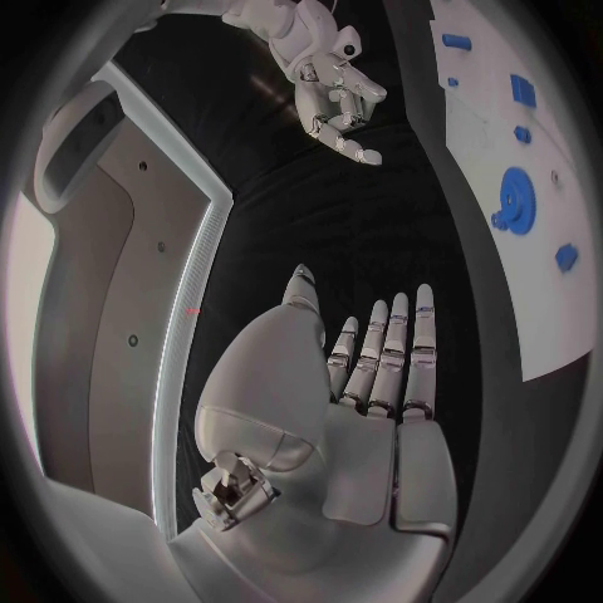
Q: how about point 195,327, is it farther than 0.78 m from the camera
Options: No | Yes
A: Yes
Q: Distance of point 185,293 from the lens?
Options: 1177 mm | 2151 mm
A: 1177 mm
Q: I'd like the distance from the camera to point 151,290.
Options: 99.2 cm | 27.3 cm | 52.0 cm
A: 99.2 cm
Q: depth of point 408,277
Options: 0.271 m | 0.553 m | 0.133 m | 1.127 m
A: 0.553 m
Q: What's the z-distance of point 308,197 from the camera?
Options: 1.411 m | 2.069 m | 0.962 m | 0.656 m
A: 0.962 m
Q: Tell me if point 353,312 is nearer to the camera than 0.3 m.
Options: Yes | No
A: No
